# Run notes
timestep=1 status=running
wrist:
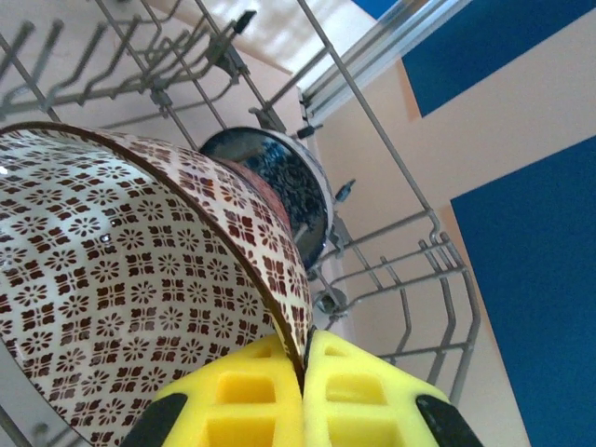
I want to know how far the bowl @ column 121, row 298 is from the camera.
About 5.7 inches.
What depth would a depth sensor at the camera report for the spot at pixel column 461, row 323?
About 14.8 inches.
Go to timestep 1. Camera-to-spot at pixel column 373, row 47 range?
About 18.8 inches.
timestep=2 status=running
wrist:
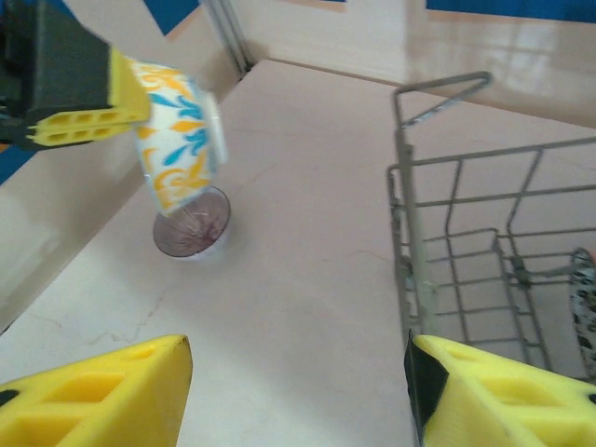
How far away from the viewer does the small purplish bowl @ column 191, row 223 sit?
About 21.0 inches.
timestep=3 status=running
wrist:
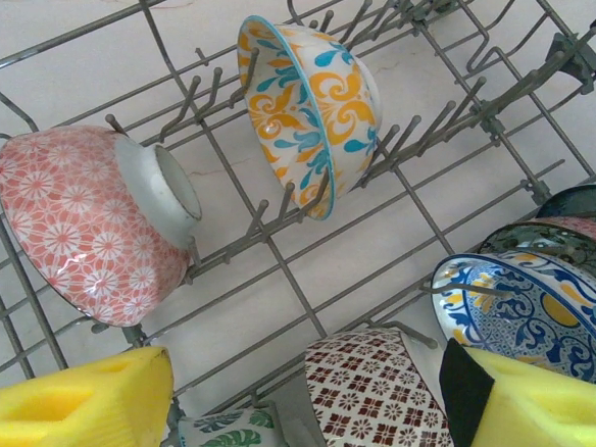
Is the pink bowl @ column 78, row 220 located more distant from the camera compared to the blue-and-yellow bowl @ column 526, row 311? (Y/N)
N.
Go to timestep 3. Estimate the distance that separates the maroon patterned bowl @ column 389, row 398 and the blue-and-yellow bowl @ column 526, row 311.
About 5.4 inches.
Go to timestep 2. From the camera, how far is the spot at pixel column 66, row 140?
About 7.9 inches.
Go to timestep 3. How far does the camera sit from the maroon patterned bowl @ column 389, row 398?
About 6.8 inches.
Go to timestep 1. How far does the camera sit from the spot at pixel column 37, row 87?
About 9.9 inches.
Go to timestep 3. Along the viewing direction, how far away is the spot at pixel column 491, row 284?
About 10.2 inches.
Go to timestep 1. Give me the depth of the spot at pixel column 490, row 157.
About 14.8 inches.
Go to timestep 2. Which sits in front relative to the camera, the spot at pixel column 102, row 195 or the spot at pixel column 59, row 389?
The spot at pixel column 59, row 389.
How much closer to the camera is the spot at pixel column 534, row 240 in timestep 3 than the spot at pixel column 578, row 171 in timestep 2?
8.5 inches.
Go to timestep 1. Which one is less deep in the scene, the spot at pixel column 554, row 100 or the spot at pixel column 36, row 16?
The spot at pixel column 36, row 16.
